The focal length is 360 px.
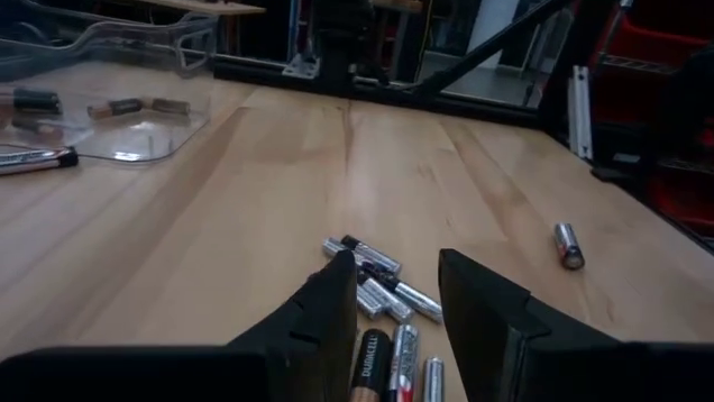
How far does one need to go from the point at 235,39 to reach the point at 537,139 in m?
3.024

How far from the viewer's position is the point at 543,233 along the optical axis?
1.010ft

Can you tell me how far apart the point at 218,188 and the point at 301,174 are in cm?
7.4

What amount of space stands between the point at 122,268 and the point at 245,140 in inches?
7.99

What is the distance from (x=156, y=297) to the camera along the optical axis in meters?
0.185

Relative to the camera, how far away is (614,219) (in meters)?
0.357

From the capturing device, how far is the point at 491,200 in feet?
1.137

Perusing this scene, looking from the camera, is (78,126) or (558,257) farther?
(78,126)

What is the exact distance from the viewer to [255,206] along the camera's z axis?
0.894 feet

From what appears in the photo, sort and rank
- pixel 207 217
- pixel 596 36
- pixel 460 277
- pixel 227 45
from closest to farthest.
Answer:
pixel 460 277
pixel 207 217
pixel 596 36
pixel 227 45

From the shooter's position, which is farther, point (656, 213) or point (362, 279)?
point (656, 213)

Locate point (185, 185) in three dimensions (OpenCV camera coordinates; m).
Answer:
(-0.133, -0.012, 0.282)

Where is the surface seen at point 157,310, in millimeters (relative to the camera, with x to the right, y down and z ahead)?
(-98, 54, 177)

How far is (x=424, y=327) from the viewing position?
19.6 centimetres

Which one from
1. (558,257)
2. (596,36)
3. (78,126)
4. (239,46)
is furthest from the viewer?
(239,46)

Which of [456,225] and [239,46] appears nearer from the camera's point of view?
[456,225]

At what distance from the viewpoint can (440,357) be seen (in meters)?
0.181

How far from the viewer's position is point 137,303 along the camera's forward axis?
0.179 metres

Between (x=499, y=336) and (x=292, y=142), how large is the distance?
0.350 meters

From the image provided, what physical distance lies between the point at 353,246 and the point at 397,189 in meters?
0.116

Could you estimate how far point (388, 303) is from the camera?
196 millimetres

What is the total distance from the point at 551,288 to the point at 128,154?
13.60 inches

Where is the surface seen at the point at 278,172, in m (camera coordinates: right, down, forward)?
(-0.070, -0.026, 0.326)
